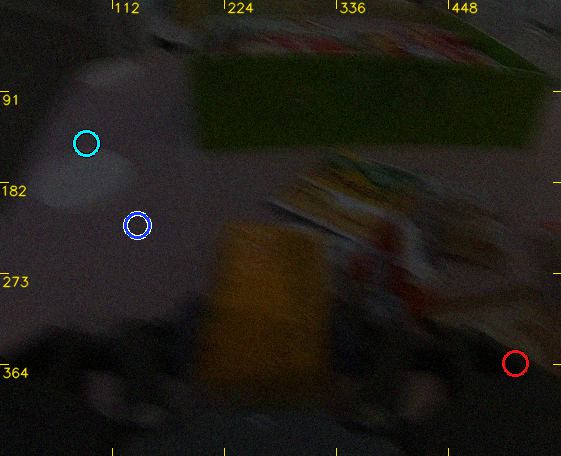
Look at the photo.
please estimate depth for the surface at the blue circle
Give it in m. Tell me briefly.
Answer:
About 0.215 m from the camera.
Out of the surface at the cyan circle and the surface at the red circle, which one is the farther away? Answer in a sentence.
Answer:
The surface at the cyan circle sits farther back.
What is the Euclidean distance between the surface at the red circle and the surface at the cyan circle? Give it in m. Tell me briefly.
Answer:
Roughly 0.313 m in a straight line.
